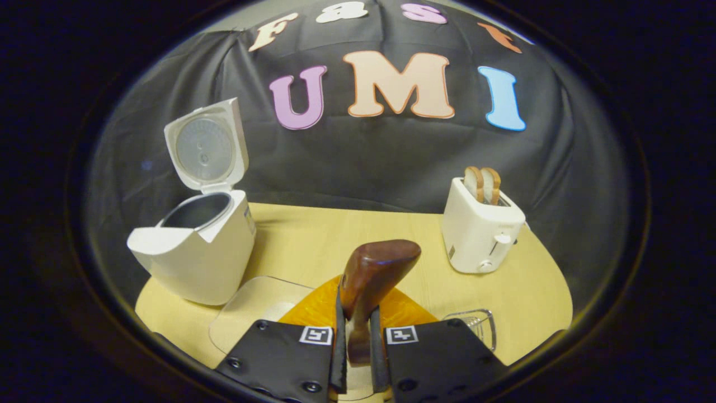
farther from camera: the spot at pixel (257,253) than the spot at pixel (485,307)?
Yes

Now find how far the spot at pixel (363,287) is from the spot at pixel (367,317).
3.5 centimeters

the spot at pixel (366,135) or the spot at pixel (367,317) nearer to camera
The spot at pixel (367,317)

